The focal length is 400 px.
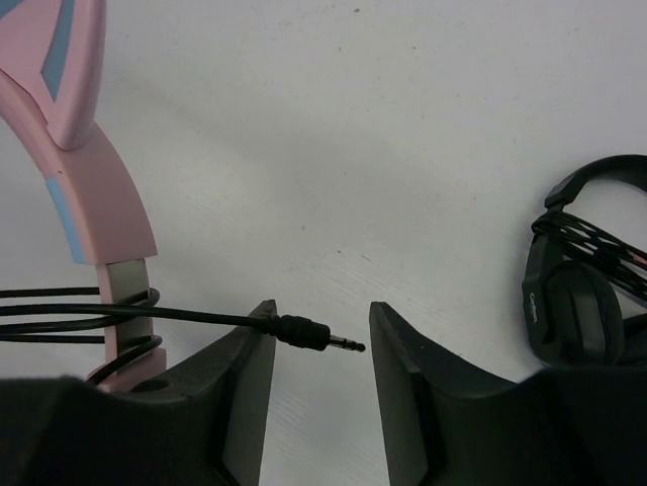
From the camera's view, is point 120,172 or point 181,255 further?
point 181,255

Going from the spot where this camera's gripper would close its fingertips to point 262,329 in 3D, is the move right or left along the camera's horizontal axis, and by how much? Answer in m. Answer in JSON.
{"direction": "left", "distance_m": 0.018}

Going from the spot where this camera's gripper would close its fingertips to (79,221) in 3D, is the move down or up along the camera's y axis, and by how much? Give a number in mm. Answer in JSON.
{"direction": "up", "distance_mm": 29}

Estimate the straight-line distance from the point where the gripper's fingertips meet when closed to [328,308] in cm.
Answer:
20.2

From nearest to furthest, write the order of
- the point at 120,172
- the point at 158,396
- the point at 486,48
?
the point at 158,396, the point at 120,172, the point at 486,48

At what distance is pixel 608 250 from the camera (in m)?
0.315

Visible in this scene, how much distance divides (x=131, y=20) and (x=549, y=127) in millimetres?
428

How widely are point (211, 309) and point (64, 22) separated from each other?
0.279m

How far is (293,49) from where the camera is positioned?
0.393 metres

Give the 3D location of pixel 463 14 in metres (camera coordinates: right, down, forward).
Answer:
(0.136, -0.233, 0.397)

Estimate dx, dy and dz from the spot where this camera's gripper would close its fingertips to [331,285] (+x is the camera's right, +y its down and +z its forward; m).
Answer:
(0.004, 0.011, 0.203)

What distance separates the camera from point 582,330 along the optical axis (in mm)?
277

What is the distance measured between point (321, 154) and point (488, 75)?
0.182 metres

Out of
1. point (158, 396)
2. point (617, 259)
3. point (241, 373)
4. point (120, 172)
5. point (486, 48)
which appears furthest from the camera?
point (486, 48)

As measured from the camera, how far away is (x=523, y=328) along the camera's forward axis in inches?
13.52

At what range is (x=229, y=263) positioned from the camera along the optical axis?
35.6 centimetres

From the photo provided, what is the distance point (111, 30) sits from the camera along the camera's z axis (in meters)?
0.399

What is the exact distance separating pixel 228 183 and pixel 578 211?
319mm

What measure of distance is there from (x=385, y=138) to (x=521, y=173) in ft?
0.427

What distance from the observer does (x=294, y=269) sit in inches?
13.96

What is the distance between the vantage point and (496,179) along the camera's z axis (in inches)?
14.44

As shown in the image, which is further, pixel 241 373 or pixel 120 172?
pixel 120 172

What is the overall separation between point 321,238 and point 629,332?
248mm

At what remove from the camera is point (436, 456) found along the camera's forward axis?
6.6cm

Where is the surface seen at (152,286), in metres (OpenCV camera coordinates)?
(-0.157, 0.036, 0.353)

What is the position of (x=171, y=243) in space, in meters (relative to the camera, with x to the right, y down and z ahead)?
(-0.143, -0.002, 0.360)

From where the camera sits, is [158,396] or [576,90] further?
[576,90]
